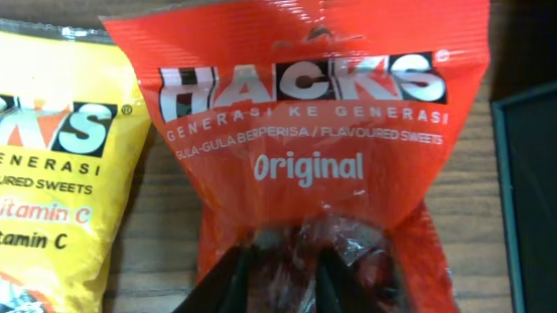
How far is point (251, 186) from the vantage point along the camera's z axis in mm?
85

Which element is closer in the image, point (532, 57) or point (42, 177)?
point (42, 177)

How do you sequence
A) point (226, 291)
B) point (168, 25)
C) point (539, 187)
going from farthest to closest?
1. point (539, 187)
2. point (168, 25)
3. point (226, 291)

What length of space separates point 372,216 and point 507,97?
3.60 inches

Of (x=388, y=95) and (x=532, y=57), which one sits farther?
(x=532, y=57)

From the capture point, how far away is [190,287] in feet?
0.420

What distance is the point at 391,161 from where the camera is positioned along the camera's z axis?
3.46 inches

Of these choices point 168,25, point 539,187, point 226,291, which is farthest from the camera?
point 539,187

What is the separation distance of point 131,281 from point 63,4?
0.376 ft

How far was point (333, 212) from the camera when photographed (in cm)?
8.5

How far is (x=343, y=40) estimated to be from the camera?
0.092m

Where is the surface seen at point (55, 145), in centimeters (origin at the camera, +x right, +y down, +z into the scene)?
(-7.1, -0.4, 10.4)

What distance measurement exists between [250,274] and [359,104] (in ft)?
0.178

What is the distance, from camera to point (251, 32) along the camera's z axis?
0.091 metres

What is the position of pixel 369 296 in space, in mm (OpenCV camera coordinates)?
(18, 28, 66)

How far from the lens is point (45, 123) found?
0.105 meters

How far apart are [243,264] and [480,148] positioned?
4.42 inches

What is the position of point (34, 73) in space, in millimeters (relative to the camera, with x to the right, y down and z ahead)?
(-80, -27, 106)

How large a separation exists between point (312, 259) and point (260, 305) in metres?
0.018

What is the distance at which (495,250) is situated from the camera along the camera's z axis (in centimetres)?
13.5

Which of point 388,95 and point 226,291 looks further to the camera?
point 388,95

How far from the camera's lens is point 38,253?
98 mm
